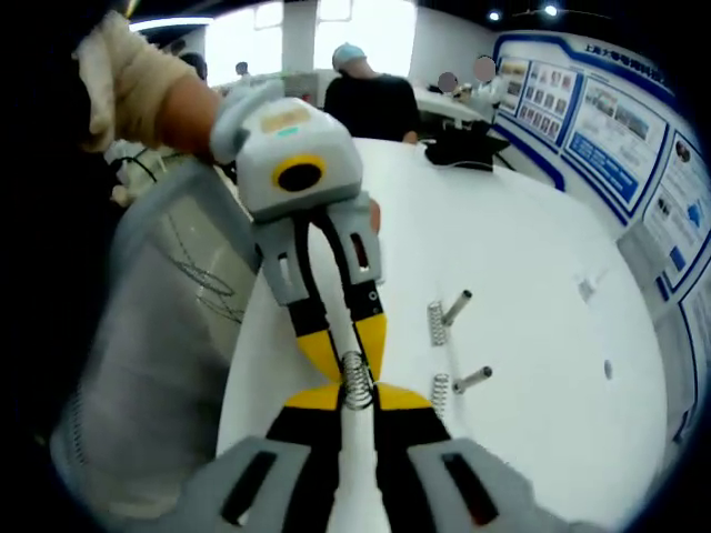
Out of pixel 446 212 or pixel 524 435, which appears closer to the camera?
pixel 524 435

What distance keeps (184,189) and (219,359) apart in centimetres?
24.9

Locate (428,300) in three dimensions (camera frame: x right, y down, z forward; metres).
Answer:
(0.085, 0.033, 0.281)

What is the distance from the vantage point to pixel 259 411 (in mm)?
183

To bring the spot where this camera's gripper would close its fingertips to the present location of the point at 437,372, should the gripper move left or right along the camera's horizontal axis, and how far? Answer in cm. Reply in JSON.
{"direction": "right", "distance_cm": 7.9}

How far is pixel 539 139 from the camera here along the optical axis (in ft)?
6.350

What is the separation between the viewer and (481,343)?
24.6cm

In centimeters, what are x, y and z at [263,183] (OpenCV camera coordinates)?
(-4.9, -4.6, 10.6)

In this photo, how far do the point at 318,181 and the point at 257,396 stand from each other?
7.95 inches

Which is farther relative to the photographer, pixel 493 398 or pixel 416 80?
pixel 416 80

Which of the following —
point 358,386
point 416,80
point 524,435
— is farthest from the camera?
point 416,80

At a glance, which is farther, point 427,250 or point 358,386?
point 427,250

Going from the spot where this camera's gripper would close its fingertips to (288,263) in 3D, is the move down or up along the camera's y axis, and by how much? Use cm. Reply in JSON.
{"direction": "up", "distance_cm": 6.9}

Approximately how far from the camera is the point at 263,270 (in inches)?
5.72

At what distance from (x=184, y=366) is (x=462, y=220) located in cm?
48.5

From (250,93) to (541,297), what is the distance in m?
0.440

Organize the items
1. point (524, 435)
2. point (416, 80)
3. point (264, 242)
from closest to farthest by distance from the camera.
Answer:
1. point (264, 242)
2. point (524, 435)
3. point (416, 80)

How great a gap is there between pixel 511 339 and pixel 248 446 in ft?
1.017

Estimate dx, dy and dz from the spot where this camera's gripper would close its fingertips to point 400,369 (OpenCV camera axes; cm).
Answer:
(3.8, 3.6, 9.9)

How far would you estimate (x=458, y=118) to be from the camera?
154.0cm

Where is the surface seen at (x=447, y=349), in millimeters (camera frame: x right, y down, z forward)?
(99, 85, 241)

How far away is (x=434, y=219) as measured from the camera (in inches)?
15.25

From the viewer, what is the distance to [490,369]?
0.168m

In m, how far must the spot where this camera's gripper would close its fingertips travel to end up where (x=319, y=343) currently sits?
0.039

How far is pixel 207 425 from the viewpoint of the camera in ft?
0.650

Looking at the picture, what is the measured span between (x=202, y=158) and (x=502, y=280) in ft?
1.457

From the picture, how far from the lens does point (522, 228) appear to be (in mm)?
414
